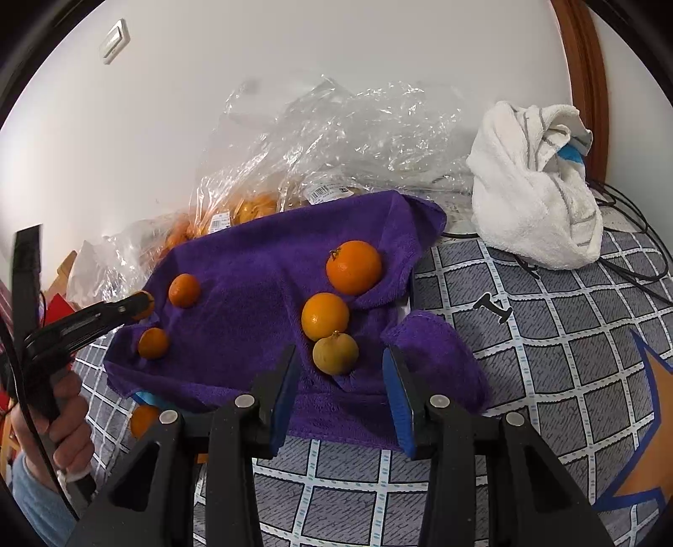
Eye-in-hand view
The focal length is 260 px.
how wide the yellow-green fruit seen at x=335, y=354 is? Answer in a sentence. The breadth of the yellow-green fruit seen at x=335, y=354 is about 2.7 centimeters.
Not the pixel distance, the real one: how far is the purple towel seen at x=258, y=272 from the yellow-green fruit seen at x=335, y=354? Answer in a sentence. The direct distance between the purple towel seen at x=258, y=272 and the yellow-green fruit seen at x=335, y=354 works out to 15.8 centimeters.
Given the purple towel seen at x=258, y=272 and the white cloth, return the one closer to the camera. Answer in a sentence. Of the purple towel seen at x=258, y=272 and the white cloth, the camera is closer to the white cloth.
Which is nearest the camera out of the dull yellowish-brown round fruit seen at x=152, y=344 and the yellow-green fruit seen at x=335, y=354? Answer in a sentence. For the dull yellowish-brown round fruit seen at x=152, y=344 versus the yellow-green fruit seen at x=335, y=354, closer to the camera is the yellow-green fruit.
